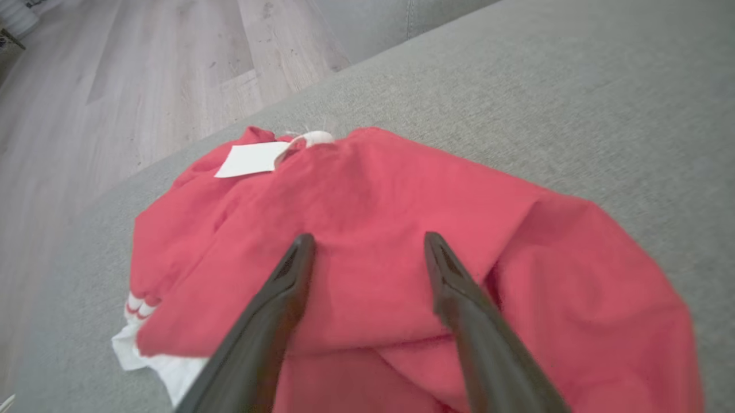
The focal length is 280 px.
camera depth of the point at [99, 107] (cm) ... 104.0
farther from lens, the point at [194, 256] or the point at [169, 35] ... point at [169, 35]
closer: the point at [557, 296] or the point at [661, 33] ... point at [557, 296]
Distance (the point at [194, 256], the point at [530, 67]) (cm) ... 23.7
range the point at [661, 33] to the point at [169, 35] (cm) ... 162.6
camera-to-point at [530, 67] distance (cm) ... 19.2
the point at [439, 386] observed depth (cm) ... 8.1
